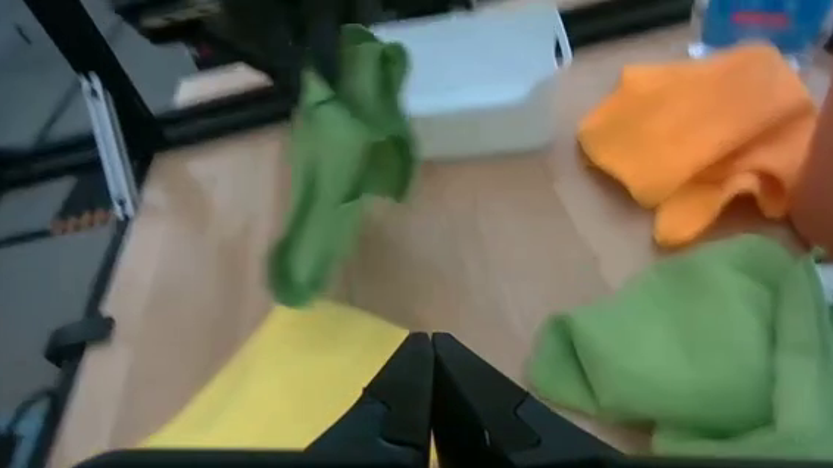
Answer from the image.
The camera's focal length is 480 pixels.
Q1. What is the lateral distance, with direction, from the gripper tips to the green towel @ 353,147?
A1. Just about 2.9 centimeters to the left.

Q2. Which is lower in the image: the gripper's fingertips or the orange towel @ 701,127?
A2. In the image, the gripper's fingertips appear lower than the orange towel @ 701,127.

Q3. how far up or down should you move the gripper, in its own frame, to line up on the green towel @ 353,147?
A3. Move the gripper 2.5 centimeters up.

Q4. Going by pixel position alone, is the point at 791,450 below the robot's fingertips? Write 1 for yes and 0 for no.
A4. 1.

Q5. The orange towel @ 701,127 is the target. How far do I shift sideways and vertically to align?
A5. 22.3 centimeters to the right and 2.9 centimeters up.

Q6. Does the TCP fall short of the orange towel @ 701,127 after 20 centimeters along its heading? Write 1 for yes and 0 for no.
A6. 1

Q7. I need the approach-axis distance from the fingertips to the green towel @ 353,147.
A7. It's 17.0 centimeters.

